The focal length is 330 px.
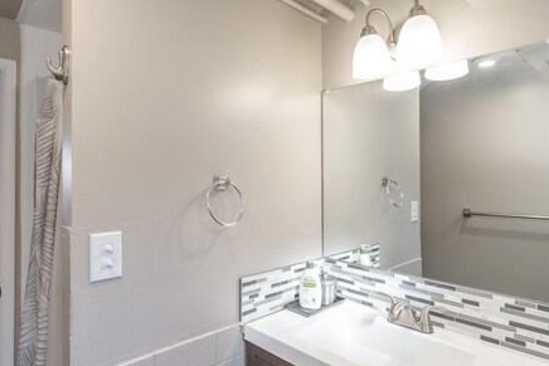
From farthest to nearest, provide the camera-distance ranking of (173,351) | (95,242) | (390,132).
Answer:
(390,132) > (173,351) > (95,242)

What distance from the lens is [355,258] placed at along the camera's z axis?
1.60 metres

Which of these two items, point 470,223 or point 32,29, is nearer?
point 470,223

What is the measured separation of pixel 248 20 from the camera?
4.25 ft

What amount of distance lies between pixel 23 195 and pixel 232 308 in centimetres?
123

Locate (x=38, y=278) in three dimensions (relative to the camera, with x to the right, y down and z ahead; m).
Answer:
(-0.88, 0.35, 1.18)

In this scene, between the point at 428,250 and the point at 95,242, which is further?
the point at 428,250

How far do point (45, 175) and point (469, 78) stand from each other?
1.60 metres

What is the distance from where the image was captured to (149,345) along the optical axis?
101cm

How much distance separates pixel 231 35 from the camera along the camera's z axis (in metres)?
1.23

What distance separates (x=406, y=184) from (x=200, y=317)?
1.03 metres

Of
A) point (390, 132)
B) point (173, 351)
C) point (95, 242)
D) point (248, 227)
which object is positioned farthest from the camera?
point (390, 132)

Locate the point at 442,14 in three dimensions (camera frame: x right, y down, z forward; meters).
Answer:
(0.62, -0.63, 1.29)

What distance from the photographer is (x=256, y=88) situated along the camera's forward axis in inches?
52.0

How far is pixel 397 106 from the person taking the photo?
1498 mm

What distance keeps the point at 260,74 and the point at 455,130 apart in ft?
2.60

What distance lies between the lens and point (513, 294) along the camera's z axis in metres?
1.15

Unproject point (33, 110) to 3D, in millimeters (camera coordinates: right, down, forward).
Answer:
(-1214, -367, 1586)

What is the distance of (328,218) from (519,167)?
747mm

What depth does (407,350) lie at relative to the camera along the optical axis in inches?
49.1

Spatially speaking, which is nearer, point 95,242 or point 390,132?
point 95,242

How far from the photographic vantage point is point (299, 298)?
147cm

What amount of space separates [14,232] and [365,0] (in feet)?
6.40
